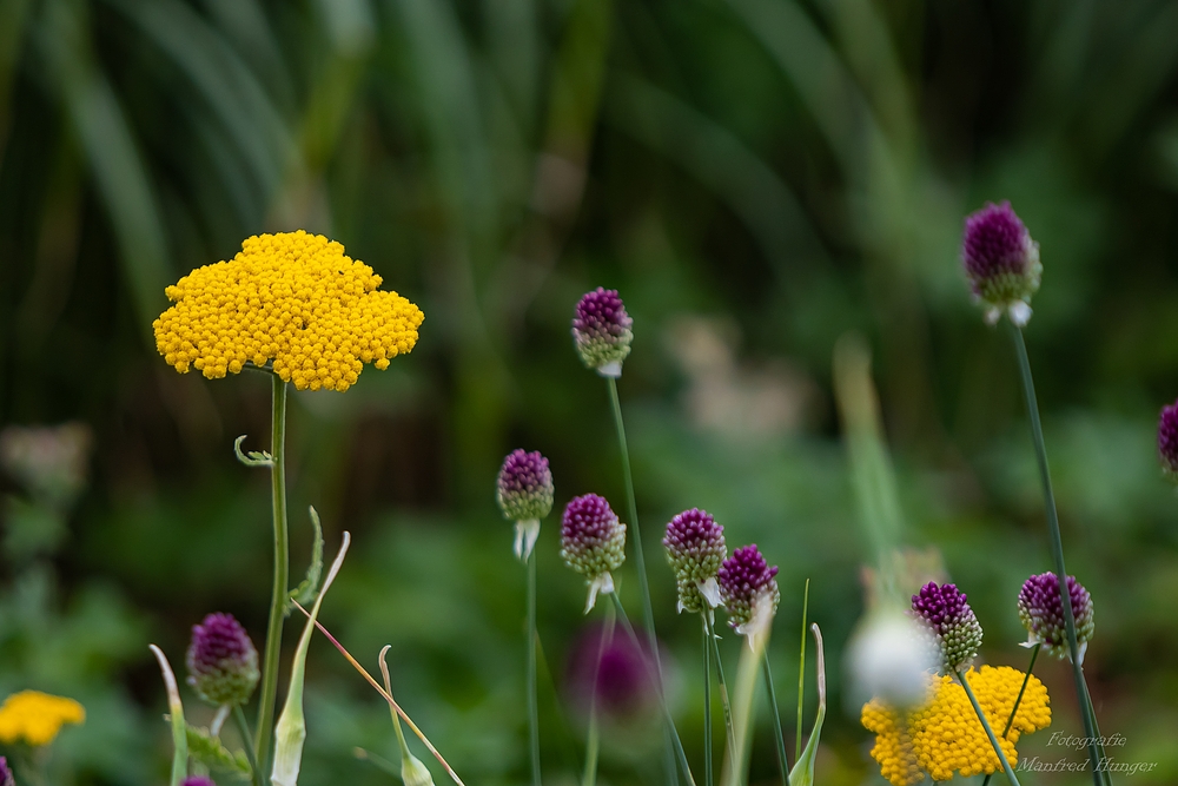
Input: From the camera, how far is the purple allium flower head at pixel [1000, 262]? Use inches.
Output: about 17.9 inches
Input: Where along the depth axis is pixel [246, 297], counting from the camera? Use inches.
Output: about 17.6 inches
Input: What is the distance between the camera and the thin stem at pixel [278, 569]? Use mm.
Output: about 447 millimeters
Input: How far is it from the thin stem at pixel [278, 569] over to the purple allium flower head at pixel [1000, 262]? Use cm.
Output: about 23.7 centimeters
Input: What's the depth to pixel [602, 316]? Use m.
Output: about 0.477 meters
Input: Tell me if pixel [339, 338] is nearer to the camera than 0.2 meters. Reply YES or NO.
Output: NO
